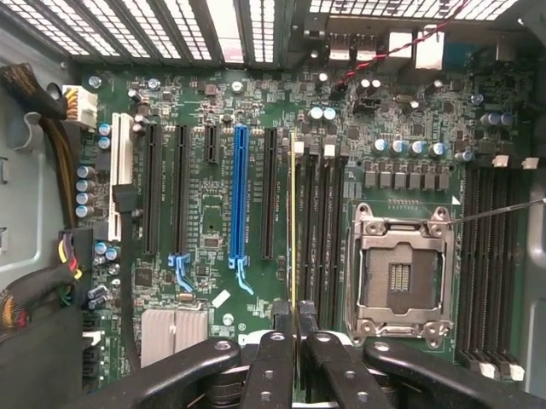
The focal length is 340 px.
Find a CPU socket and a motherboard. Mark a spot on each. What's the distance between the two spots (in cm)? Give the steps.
CPU socket: at (398, 287), depth ≈ 23.7 cm
Motherboard: at (226, 152), depth ≈ 23.8 cm
Gap in the image plane ≈ 15.5 cm
Depth gap = 23.8 - 23.7 = 0.1 cm
Straight-line distance = √(gap in the image plane² + depth gap²) = √(15.5² + 0.1²) = 15.5 cm
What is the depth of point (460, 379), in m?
0.083
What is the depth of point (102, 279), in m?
0.239
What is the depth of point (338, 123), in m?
0.237
